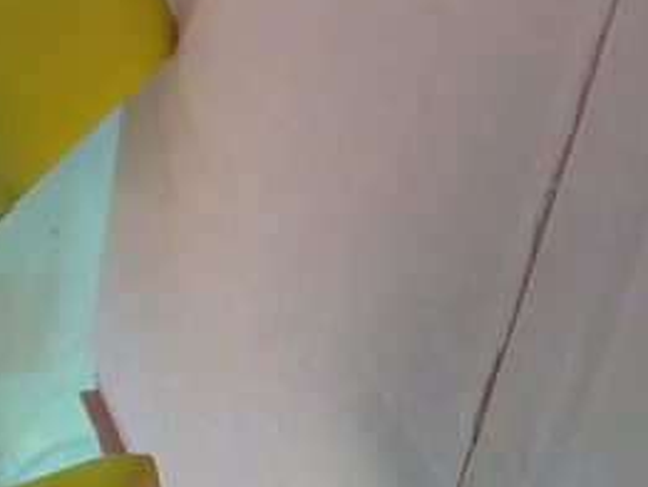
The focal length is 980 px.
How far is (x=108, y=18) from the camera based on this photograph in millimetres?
134

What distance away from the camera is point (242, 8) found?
0.126 meters

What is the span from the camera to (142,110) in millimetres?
159

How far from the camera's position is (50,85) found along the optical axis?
128mm

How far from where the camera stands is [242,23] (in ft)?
0.415

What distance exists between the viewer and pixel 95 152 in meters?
0.287

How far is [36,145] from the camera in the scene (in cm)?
12.8

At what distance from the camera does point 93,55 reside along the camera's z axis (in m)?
0.132
